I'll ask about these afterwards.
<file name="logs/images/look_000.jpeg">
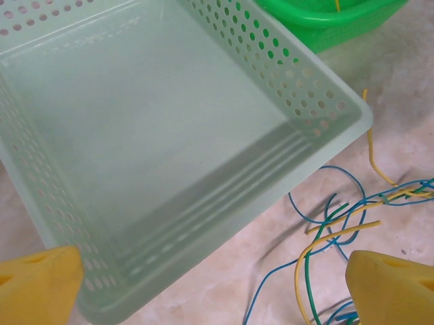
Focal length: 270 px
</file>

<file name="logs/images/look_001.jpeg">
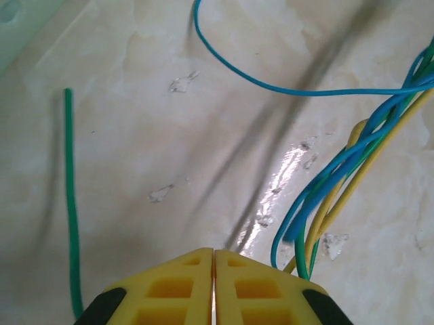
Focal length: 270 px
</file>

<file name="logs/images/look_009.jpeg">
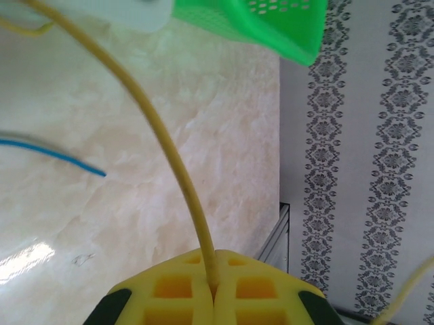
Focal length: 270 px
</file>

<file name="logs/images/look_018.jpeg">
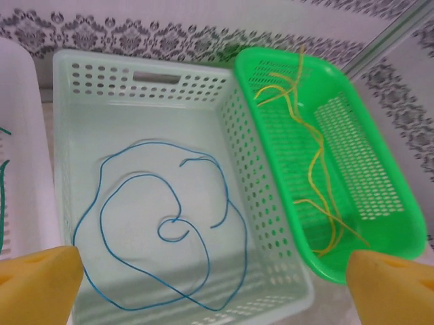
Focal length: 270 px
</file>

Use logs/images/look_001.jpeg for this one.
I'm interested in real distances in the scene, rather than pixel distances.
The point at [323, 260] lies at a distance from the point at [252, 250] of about 0.042 m.
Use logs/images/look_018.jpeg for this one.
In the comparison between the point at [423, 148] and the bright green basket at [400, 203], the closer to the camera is the bright green basket at [400, 203].
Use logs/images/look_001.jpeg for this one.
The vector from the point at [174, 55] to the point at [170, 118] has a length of 0.030 m.
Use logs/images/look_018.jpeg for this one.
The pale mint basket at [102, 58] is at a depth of 0.328 m.
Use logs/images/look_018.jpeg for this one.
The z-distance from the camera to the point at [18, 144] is 0.287 m.
